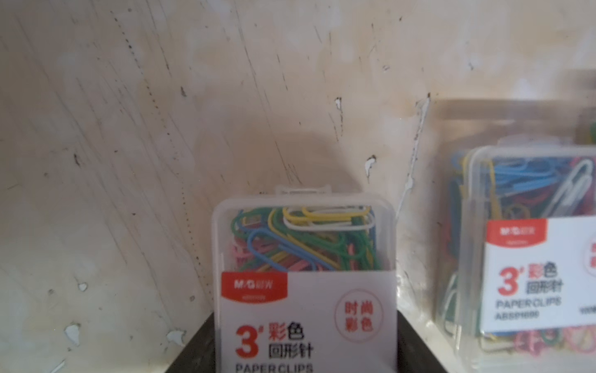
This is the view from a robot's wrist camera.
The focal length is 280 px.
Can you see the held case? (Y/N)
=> Y
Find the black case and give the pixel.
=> not in view
